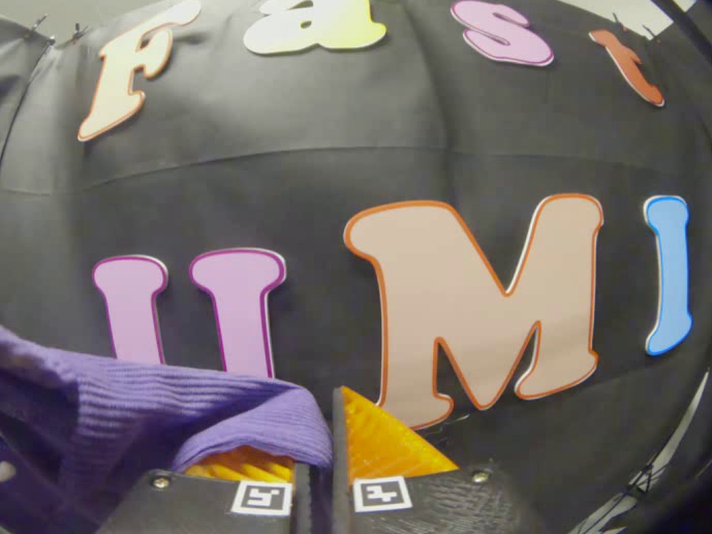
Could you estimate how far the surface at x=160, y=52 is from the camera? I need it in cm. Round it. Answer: 41 cm
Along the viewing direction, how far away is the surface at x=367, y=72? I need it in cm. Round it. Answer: 41 cm
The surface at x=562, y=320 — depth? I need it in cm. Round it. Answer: 37 cm
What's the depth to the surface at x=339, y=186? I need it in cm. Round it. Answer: 37 cm
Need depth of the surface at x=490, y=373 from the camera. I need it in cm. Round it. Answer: 36 cm
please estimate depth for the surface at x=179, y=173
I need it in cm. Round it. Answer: 38 cm
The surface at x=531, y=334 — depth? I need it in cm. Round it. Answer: 36 cm
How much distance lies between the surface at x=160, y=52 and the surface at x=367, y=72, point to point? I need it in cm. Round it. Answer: 41 cm
